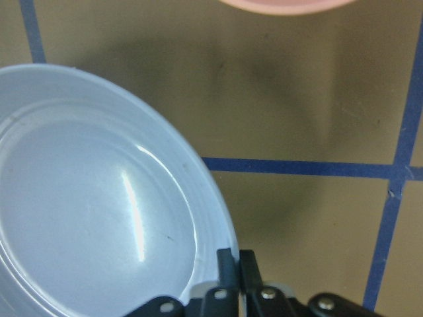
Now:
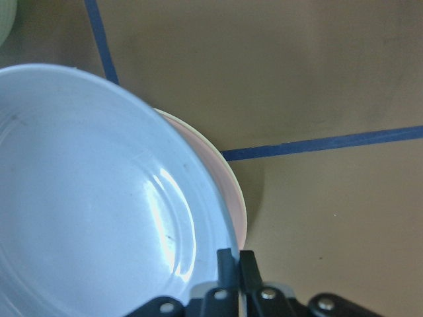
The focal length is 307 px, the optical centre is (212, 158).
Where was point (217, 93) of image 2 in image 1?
out of view
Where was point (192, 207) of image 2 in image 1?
moved
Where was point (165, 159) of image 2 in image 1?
moved
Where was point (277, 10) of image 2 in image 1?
out of view
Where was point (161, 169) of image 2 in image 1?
moved
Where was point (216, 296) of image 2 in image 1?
on the gripper
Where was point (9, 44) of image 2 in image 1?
out of view
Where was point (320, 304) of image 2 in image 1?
on the gripper
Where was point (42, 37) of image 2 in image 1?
out of view
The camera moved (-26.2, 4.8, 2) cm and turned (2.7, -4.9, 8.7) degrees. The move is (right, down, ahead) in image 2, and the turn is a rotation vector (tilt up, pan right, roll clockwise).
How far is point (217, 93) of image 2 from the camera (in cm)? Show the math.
In image 1: out of view, so can't triangulate
Estimated depth ≈ 24.4 cm
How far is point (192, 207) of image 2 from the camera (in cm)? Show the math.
In image 1: it moved, so can't triangulate
Estimated depth ≈ 17.0 cm
